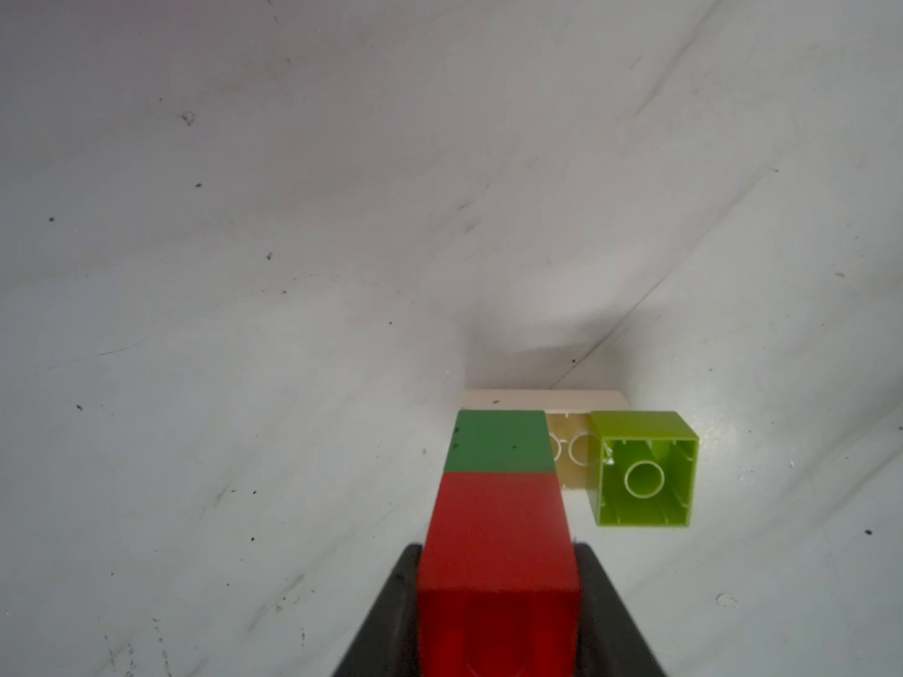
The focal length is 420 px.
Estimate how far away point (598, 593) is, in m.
0.077
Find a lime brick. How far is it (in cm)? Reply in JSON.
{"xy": [644, 467], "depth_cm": 13.6}
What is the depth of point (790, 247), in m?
0.153
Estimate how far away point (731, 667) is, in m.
0.202
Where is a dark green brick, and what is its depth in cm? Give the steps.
Position in the image: (500, 441)
Edges: (451, 441), (550, 442)
Apparent size = sqrt((550 - 451)^2 + (442 - 441)^2) = 99 px
Real size: about 2.9 cm
Depth = focal length * real size / apparent size = 420 * 2.9 / 99 = 12.3 cm
